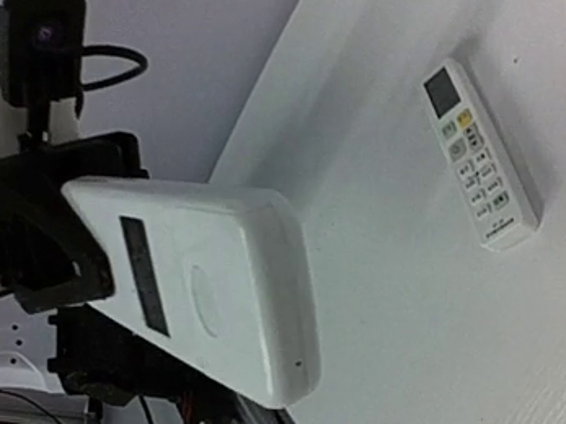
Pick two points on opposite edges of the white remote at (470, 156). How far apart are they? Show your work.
Actual size ≈ 3.7 cm
Edge pixels: (451, 165), (502, 142)
Apparent size = sqrt((502 - 451)^2 + (165 - 142)^2) = 56 px
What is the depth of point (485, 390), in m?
0.327
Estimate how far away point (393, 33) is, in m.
0.469
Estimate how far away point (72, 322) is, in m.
0.481
